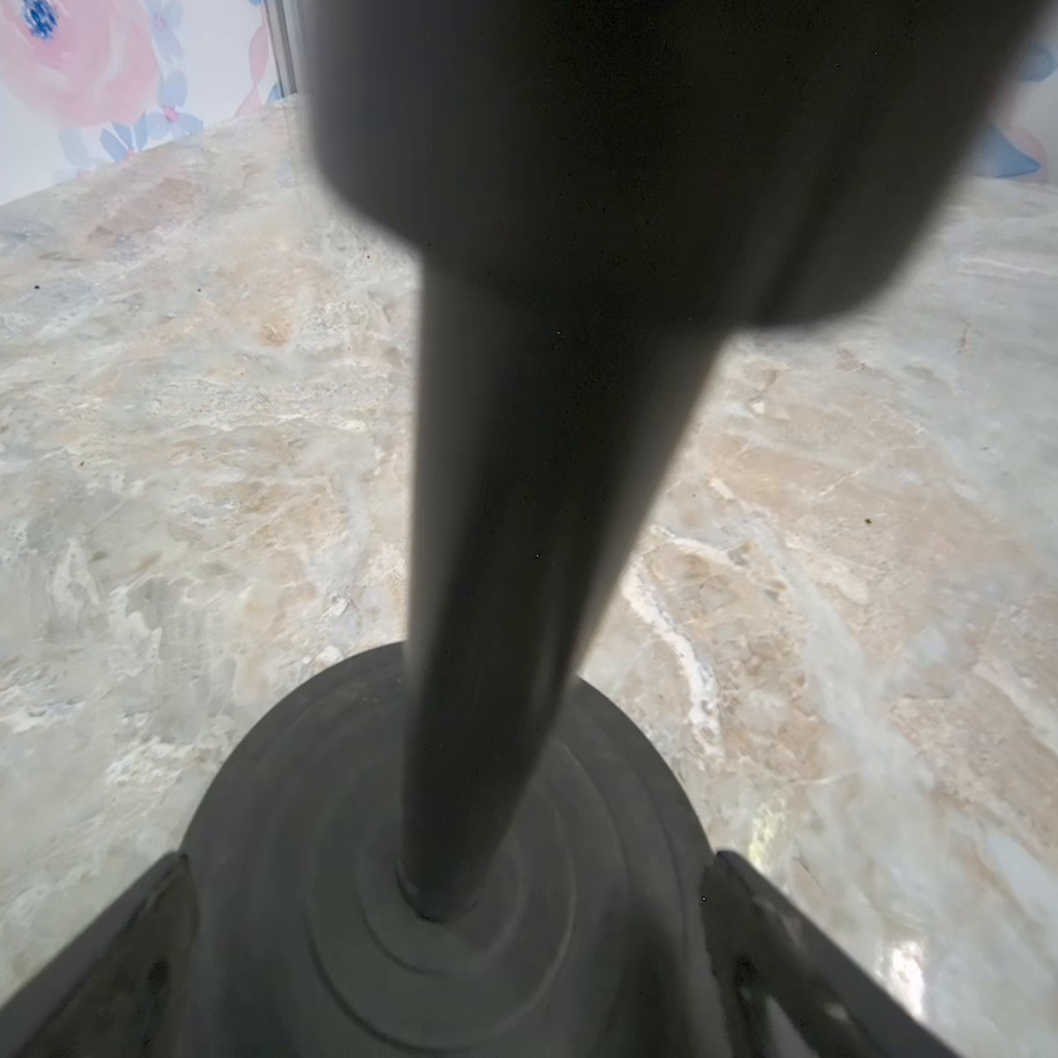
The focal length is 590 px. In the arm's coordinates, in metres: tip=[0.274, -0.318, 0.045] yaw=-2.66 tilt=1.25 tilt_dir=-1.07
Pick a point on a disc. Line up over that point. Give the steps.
Disc: at (568, 967)
Spot straight below the gripper: (457, 892)
Gap right in the picture ≈ 0.018 m
Gap up in the picture ≈ -0.008 m
Picture right, in the arm's axes = (cos(yaw), sin(yaw)) = (cos(-2.66), sin(-2.66)) = (-0.886, -0.463)
Picture up, in the arm's axes = (-sin(yaw), cos(yaw)) = (0.463, -0.886)
Move = gap right · picture right + gap up · picture up = 0.018 · (-0.886, -0.463) + (-0.008) · (0.463, -0.886) = (-0.020, -0.001) m
New position = tip + move = (0.274, -0.318) + (-0.020, -0.001) = (0.254, -0.319) m
Length of the move = √((-0.020)² + (-0.001)²) = 0.02002 m
Lined up before the move (within 0.02 m)? 0.02002 ≥ 0.02, so no
